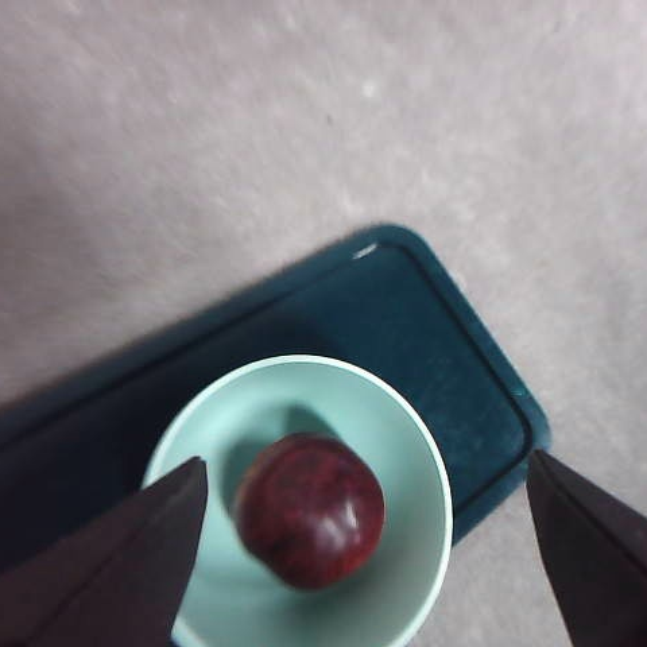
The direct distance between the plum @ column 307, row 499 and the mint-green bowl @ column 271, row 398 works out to 57mm.
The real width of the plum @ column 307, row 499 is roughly 61mm.
